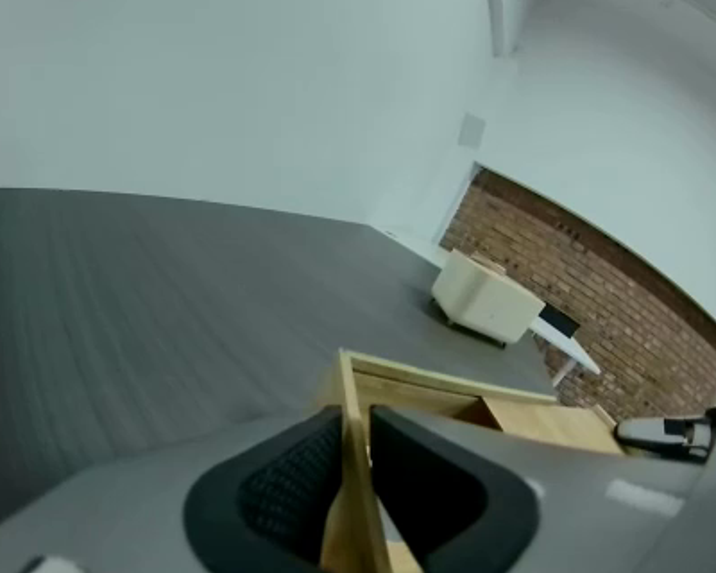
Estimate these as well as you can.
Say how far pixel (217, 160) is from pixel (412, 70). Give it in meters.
0.782 meters
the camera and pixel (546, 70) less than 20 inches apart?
no
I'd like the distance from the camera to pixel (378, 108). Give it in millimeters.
803 millimeters
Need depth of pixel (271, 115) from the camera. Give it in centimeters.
52.1 centimeters
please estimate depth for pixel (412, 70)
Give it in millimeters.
811 millimeters
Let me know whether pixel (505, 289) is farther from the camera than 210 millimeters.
yes
